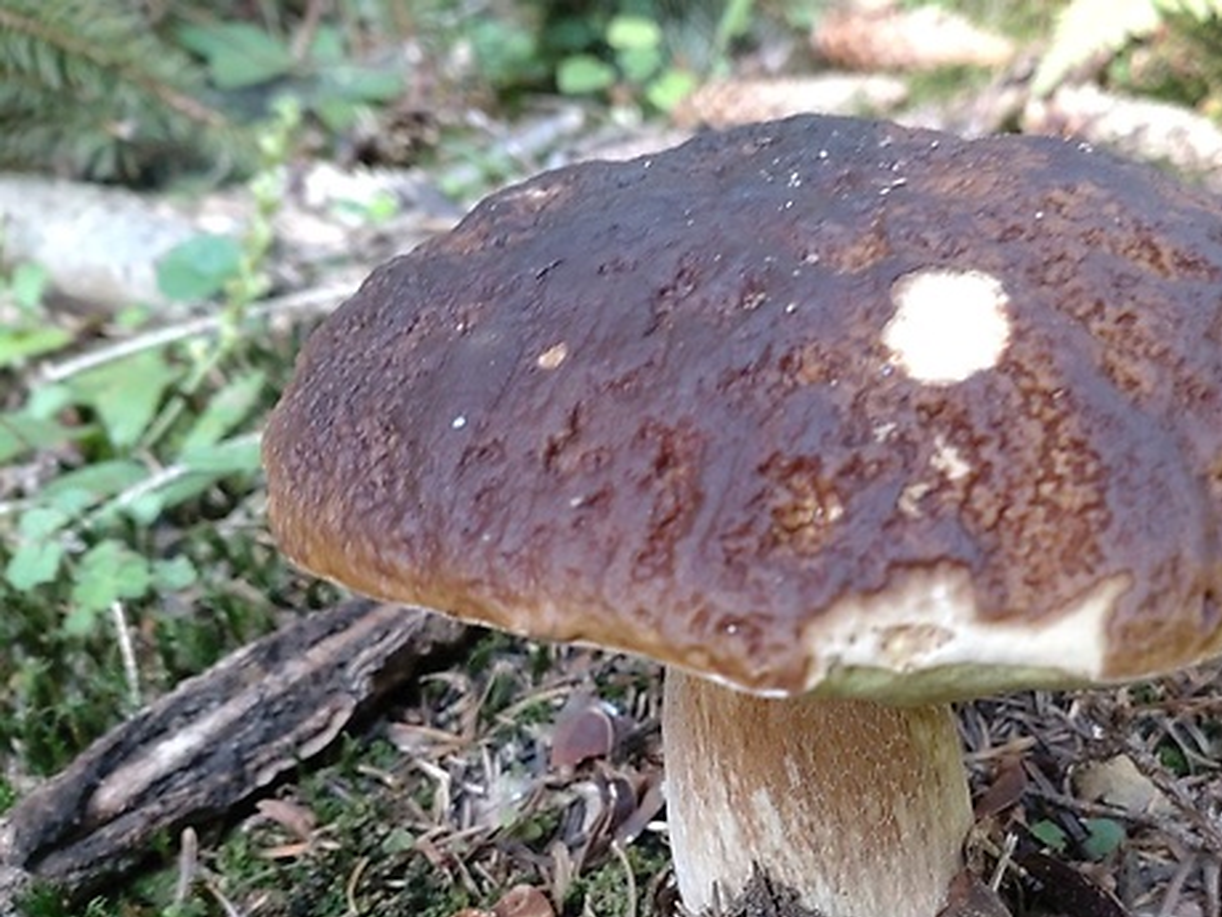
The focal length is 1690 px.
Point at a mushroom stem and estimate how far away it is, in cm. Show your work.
Location: (814, 801)
Edges: (665, 758), (962, 841)
Span in pixels = √((962 - 665)² + (841 - 758)²) = 308 px
Physical span ≈ 4.9 cm
Distance = focal length · physical span / span in pixels = 1690 · 4.9 / 308 = 26.9 cm
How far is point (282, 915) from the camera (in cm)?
31.1
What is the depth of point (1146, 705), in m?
0.332
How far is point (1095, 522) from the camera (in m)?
0.206
